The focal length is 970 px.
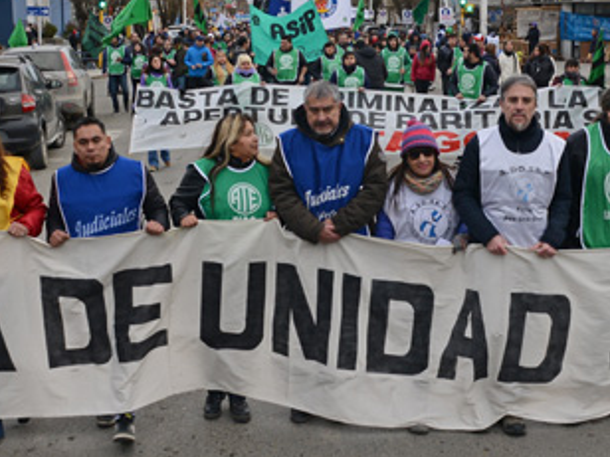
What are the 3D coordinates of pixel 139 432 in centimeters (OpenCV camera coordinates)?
(-85, 104, 512)

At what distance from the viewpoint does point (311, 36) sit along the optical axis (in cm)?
1634

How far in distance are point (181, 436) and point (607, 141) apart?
2.65 meters

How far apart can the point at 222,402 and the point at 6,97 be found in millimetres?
9916

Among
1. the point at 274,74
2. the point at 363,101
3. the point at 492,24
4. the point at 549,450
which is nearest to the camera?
the point at 549,450

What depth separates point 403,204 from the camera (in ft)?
17.1

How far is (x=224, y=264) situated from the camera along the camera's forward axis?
504 centimetres

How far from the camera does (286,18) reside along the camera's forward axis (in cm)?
1646

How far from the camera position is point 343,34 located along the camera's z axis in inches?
1669

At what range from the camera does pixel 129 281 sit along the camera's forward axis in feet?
16.4

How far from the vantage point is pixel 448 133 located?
11.8 m

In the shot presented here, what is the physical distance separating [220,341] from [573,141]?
2.10m

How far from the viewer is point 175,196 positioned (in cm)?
521

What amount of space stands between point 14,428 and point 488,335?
251 cm

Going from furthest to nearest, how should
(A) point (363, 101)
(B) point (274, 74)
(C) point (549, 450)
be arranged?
(B) point (274, 74)
(A) point (363, 101)
(C) point (549, 450)

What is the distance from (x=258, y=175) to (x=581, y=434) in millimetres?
2146

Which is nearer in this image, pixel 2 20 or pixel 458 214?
pixel 458 214

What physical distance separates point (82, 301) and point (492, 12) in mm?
67035

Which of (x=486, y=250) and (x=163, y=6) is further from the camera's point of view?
(x=163, y=6)

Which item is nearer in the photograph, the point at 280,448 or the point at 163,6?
the point at 280,448

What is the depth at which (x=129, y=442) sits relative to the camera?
4.93m

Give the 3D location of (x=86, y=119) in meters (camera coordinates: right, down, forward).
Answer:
(-1.11, -0.56, 4.95)

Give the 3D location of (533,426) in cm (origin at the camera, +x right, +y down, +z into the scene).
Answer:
(119, 103, 506)
